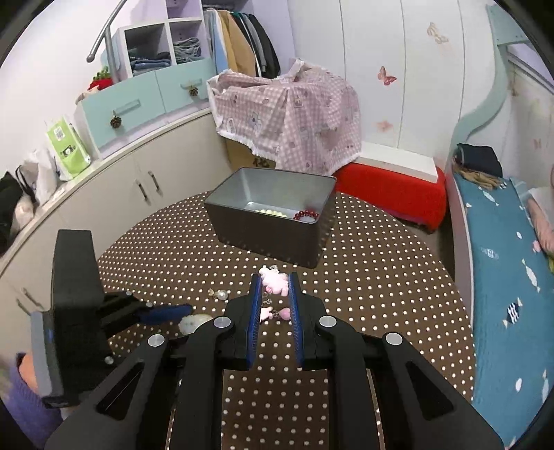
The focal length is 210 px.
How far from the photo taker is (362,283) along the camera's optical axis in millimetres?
216

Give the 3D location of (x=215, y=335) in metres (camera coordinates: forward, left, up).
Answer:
(0.069, 0.021, -0.038)

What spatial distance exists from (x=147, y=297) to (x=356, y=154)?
49.95 inches

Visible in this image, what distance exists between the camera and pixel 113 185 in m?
0.656

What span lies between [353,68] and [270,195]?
1.344m

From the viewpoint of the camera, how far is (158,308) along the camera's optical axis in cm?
18.1

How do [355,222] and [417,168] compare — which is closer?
[355,222]

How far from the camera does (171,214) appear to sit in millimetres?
365

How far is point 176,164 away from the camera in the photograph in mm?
890

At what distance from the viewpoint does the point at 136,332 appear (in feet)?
0.648

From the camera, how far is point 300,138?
809mm

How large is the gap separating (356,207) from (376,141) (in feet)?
4.279

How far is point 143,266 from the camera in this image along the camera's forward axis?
27.8 cm

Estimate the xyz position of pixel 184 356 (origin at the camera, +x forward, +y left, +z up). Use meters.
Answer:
(0.061, 0.031, -0.044)

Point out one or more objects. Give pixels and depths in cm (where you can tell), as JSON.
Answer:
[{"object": "pink checked cloth", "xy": [287, 114], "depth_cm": 74.7}, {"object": "pendant", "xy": [194, 322]}, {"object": "tin", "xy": [273, 215]}, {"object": "blue cover", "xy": [501, 294]}, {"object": "pink charm", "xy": [275, 282], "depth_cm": 14.1}]

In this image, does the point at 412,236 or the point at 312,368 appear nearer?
the point at 312,368

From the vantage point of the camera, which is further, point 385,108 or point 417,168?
point 385,108

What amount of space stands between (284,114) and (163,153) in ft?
1.792
